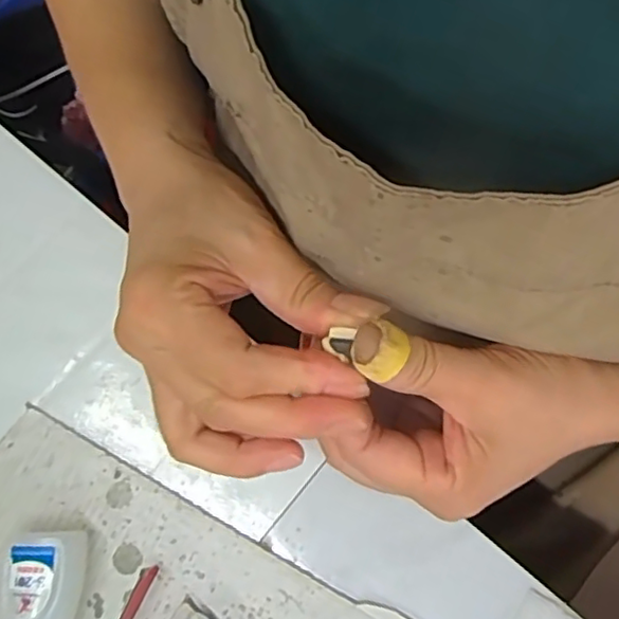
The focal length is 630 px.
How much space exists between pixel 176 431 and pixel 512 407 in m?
0.12

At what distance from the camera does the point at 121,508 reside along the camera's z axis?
0.33 metres

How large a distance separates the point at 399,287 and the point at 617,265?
0.07m

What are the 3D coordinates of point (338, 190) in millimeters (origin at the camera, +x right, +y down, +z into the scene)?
(9, -37, 196)

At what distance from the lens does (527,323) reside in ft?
0.67

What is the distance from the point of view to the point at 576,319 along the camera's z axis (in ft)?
0.66

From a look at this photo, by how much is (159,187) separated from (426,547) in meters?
0.20

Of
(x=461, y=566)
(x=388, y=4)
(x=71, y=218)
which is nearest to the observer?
(x=388, y=4)

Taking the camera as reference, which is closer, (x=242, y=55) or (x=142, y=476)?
(x=242, y=55)

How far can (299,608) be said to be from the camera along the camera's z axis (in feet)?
0.98

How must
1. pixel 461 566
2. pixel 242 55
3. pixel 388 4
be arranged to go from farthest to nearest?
pixel 461 566 > pixel 242 55 > pixel 388 4

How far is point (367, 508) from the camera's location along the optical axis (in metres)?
0.31

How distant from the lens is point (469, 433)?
0.23 meters

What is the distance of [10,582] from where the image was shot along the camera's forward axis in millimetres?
304

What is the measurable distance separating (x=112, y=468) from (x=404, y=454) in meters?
0.17

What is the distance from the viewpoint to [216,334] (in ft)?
0.69

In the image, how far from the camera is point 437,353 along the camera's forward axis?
22.4 centimetres

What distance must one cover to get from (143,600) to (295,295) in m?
0.18

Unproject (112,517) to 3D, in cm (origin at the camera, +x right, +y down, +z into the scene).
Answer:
(-9.3, 10.0, 32.4)

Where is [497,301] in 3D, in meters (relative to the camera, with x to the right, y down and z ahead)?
(0.062, -0.003, 0.202)

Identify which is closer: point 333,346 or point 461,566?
point 333,346

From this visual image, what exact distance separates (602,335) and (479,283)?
47 millimetres

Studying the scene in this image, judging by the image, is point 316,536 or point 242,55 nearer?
point 242,55
